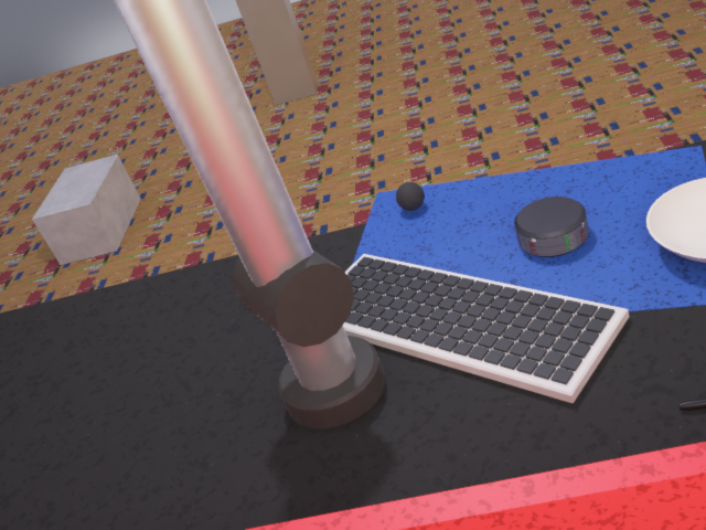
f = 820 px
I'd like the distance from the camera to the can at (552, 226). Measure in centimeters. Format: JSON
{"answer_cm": 94.1}
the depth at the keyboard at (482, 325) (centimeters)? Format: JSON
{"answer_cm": 86.7}
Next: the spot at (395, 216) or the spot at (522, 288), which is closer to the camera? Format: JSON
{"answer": "spot at (522, 288)"}
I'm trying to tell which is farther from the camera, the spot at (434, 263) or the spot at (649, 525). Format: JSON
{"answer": "spot at (434, 263)"}
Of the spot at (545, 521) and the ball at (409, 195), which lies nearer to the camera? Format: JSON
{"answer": "spot at (545, 521)"}
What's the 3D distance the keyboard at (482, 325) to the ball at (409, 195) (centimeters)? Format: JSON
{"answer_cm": 29.1}
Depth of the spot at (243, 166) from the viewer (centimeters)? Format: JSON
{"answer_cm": 68.9}
